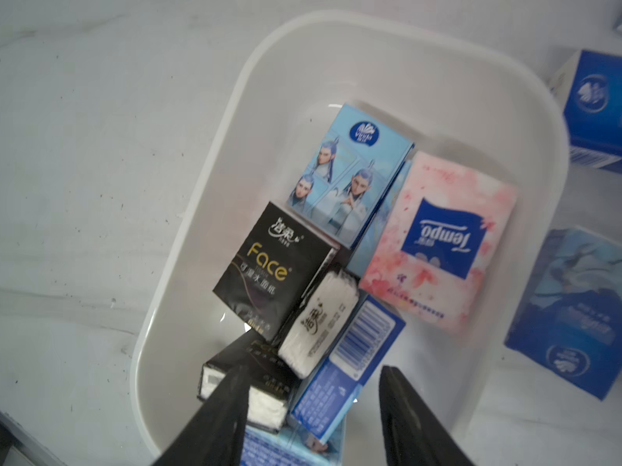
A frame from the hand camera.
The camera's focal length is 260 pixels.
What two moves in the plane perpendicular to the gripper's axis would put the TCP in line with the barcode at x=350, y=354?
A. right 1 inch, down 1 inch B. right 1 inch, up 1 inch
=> A.
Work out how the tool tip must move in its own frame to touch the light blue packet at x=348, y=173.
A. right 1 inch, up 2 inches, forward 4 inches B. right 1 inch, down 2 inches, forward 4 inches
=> A.
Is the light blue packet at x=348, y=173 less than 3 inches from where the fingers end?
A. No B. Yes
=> A.
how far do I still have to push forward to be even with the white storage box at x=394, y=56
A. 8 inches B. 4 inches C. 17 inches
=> B.
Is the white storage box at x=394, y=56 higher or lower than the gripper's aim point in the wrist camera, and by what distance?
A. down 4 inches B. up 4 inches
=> B.
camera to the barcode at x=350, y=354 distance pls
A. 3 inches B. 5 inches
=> B.
